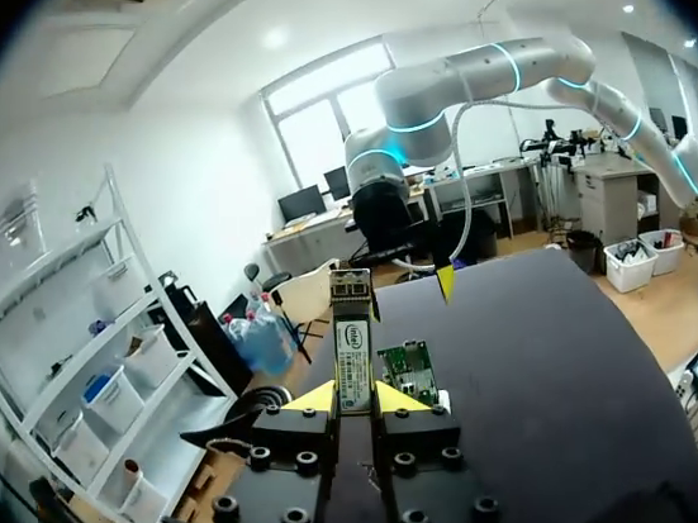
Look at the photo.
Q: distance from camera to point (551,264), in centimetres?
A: ~54.9 centimetres
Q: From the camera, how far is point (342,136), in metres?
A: ~2.968 metres
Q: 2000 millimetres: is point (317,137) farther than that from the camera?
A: Yes
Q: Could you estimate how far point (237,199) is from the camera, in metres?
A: ~2.732 metres
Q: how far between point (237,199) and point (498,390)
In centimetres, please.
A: ~295.5 centimetres
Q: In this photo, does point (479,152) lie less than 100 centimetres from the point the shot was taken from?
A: No
